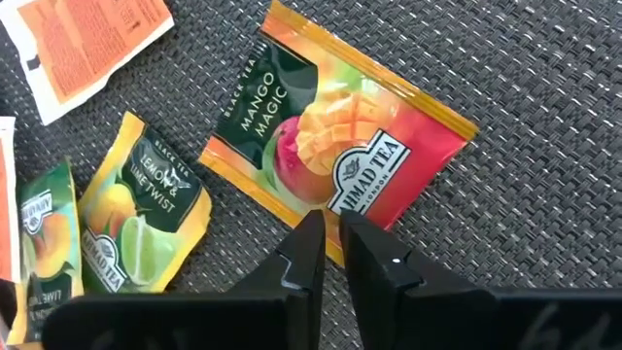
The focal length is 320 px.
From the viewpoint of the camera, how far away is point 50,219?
0.145m

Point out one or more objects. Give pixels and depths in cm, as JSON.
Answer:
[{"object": "Mango Magic sachet", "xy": [339, 146], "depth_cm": 10.5}]

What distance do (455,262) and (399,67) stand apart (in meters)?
0.067

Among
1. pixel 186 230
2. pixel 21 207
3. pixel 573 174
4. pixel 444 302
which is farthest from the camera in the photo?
pixel 21 207

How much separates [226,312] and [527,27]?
117 millimetres

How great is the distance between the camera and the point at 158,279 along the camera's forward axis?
0.432ft

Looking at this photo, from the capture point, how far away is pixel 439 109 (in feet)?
0.326

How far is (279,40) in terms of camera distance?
0.113m

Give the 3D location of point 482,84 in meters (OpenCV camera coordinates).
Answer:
(0.056, -0.029, 0.101)

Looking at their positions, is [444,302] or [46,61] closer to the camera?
[444,302]

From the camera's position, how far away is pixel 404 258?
0.233 feet

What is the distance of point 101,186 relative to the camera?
14.1 cm

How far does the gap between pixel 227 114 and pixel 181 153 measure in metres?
0.028

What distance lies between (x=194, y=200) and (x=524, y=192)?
0.382ft

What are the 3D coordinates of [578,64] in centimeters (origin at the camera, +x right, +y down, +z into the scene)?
(8.1, -3.3, 9.4)

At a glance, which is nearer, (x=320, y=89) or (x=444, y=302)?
(x=444, y=302)

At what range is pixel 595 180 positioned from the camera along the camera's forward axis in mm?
93

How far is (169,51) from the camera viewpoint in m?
0.134
